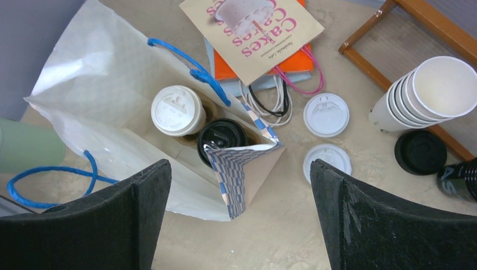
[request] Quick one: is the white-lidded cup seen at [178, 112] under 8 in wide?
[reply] yes
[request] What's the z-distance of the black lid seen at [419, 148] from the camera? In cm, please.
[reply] 46.1 cm
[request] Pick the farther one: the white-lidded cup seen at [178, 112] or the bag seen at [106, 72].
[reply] the white-lidded cup
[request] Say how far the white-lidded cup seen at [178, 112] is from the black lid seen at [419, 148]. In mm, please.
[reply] 454 mm
